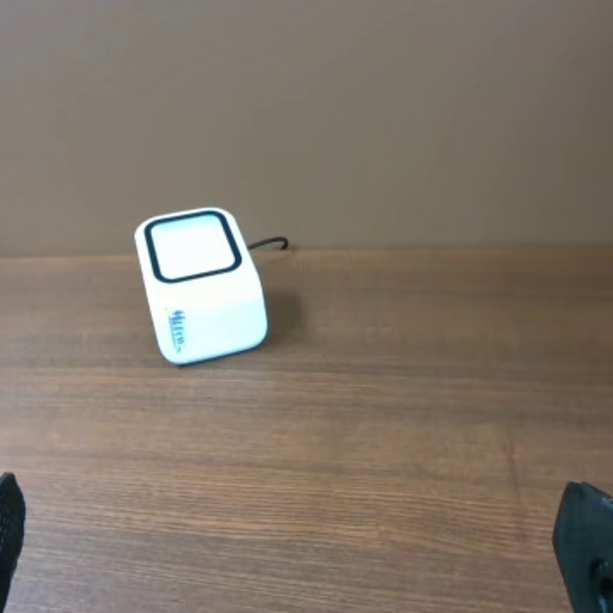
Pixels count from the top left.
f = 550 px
Could a parallel gripper set to 4 centimeters close around the white cube scanner? Write 1 for yes and 0 for no.
=> 0
